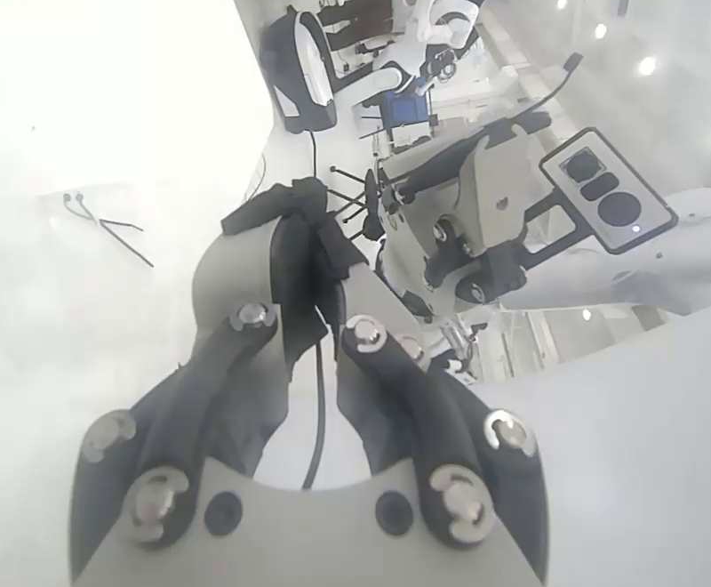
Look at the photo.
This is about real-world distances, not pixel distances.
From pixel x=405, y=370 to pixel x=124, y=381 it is 0.31m.
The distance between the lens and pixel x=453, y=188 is 0.15m.
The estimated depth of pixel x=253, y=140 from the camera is 0.57m.
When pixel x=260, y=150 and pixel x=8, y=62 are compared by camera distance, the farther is pixel x=260, y=150.
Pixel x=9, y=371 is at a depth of 0.23m.
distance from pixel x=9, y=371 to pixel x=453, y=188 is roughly 0.27m
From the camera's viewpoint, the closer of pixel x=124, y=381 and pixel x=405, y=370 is pixel x=405, y=370.
